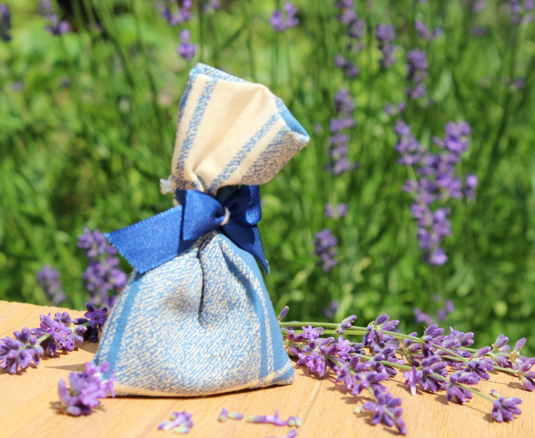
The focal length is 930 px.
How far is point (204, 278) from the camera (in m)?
0.367
